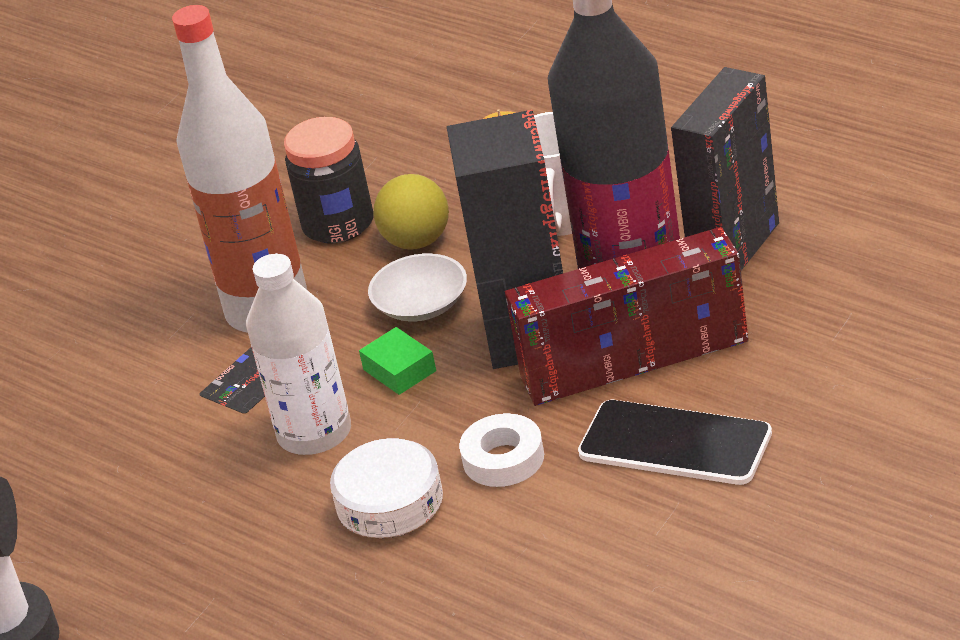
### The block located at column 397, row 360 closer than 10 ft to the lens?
Yes.

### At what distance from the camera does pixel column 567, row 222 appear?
Around 7.2 ft.

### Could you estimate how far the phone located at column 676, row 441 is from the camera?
Around 6.4 ft.

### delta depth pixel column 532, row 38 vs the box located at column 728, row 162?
Around 1.3 ft.

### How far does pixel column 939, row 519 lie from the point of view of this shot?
Around 6.1 ft.

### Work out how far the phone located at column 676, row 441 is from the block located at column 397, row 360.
Around 0.8 ft.

